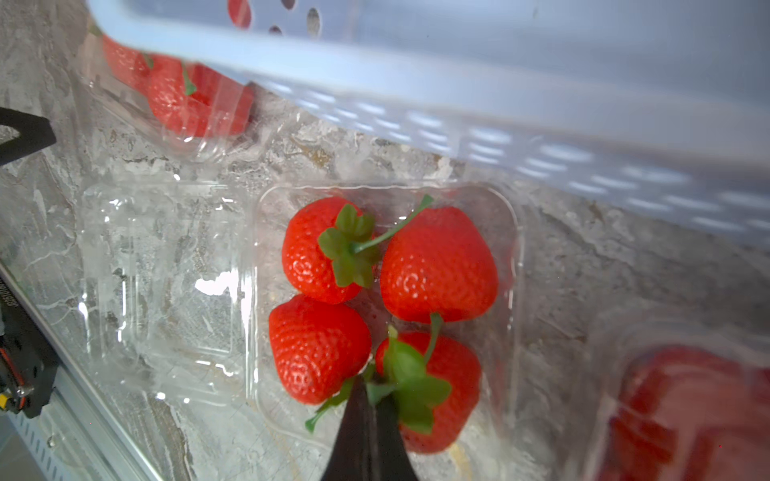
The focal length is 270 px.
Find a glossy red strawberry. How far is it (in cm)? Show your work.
Location: (319, 334)
Endpoints: (288, 301), (343, 382)
Apparent size = √((343 − 288)² + (382 − 301)²) = 98 px
Real size ≈ 3.9 cm
Distance = focal length × real size / apparent size = 270 × 3.9 / 98 = 10.7 cm
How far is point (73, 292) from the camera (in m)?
0.227
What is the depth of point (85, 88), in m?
0.204
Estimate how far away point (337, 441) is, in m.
0.068
